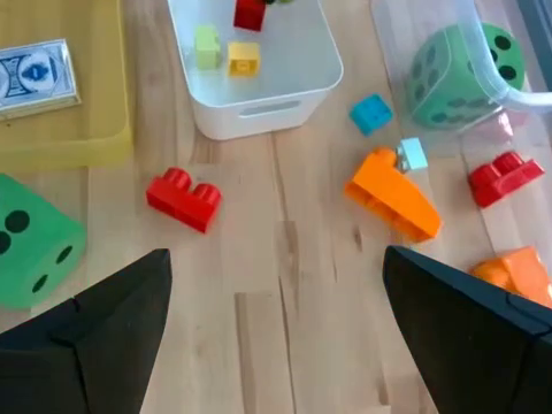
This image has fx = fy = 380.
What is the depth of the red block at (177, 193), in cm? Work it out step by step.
Physical span ≈ 6.2 cm
Edge pixels: (153, 181), (215, 213)
Apparent span = √((215 − 153)² + (213 − 181)²) = 70 px
Depth = focal length × physical span ÷ apparent span = 380 × 6.2 ÷ 70 = 33.7 cm
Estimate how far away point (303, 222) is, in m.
0.371
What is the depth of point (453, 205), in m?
0.395
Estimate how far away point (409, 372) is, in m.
0.343
